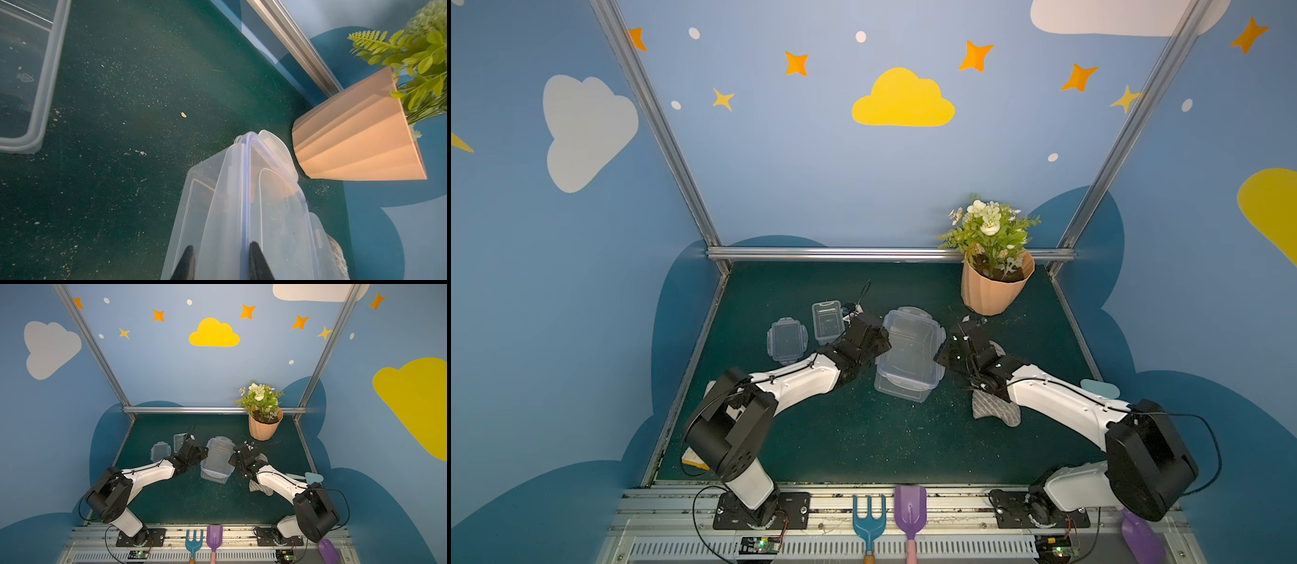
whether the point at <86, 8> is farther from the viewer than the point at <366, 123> Nope
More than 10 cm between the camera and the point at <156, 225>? Yep
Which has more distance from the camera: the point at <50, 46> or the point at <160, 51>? The point at <160, 51>
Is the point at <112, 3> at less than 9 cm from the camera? Nope
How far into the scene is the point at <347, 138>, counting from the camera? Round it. 30 cm
